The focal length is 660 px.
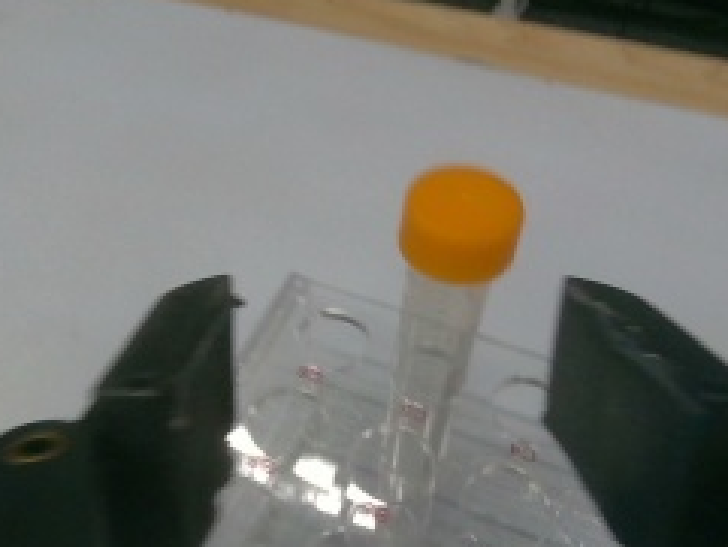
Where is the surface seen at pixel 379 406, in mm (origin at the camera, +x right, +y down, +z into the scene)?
(3, 30, 146)

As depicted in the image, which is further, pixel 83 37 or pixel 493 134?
pixel 83 37

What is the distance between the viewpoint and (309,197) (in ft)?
0.970

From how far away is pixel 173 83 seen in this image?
1.170ft

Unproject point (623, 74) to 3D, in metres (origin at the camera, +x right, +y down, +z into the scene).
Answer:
(0.156, -0.120, 0.407)

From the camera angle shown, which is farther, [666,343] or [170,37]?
[170,37]

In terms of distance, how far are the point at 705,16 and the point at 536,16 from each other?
1.372 feet

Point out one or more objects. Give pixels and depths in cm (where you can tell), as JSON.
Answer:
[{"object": "clear tube rack", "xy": [354, 536]}, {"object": "orange-capped tube", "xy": [445, 306], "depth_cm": 12.3}]

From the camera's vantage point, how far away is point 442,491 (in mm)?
135

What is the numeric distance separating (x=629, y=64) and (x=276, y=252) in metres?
0.271

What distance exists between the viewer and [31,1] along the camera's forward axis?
41.7cm

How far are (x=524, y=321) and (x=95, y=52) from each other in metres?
0.289

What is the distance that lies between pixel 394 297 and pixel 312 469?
0.128m

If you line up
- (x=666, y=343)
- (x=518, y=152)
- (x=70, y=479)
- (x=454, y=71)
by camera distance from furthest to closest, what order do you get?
(x=454, y=71) → (x=518, y=152) → (x=666, y=343) → (x=70, y=479)

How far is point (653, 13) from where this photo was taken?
5.539ft

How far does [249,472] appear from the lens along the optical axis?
5.33 inches

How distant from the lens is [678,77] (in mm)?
407

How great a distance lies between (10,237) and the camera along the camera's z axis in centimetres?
27.4
